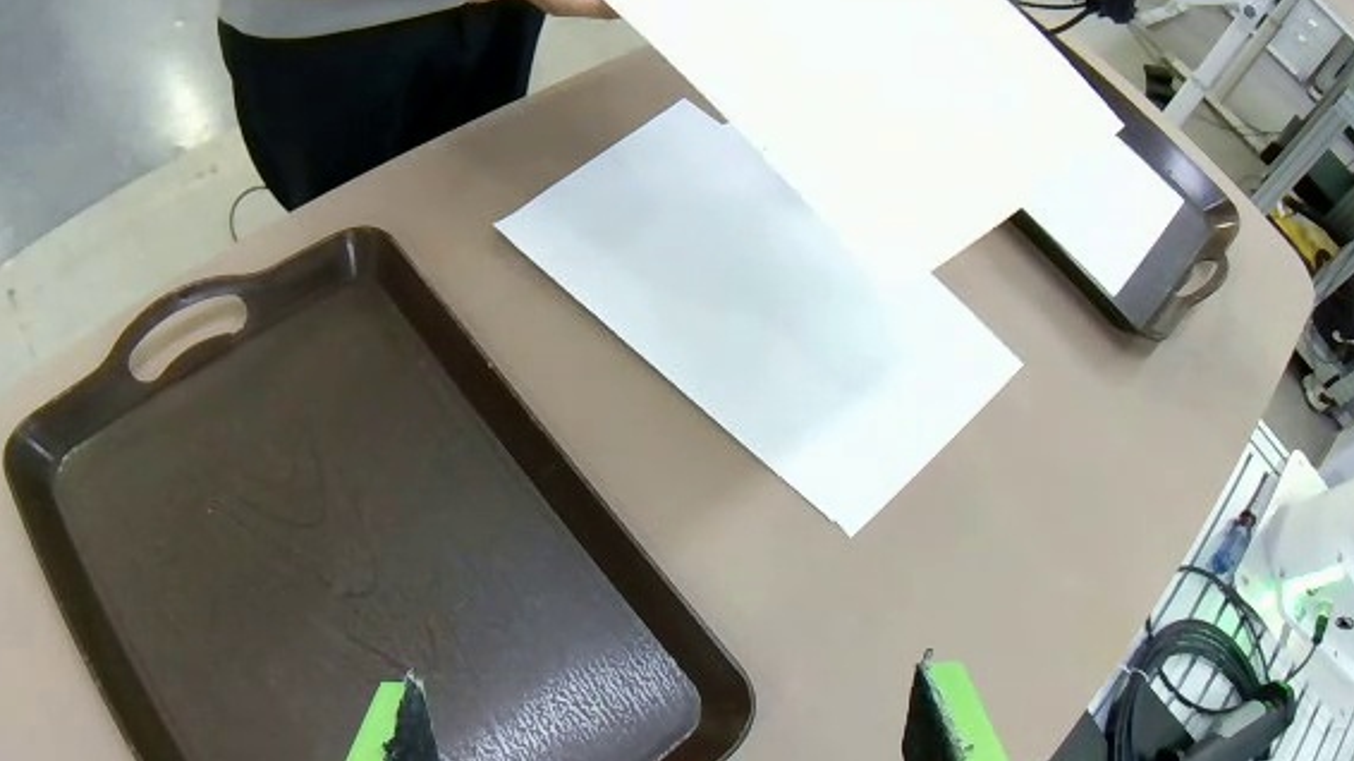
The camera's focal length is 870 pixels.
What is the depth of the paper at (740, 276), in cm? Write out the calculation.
Physical span ≈ 31.9 cm
Endpoints: (603, 156), (938, 449)
Span in the image = √((938 − 603)² + (449 − 156)²) = 445 px
Distance = focal length × physical span / span in the image = 870 × 31.9 / 445 = 62.4 cm
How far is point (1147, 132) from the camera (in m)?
0.743
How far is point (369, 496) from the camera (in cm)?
47.2
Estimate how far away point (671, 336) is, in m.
0.560
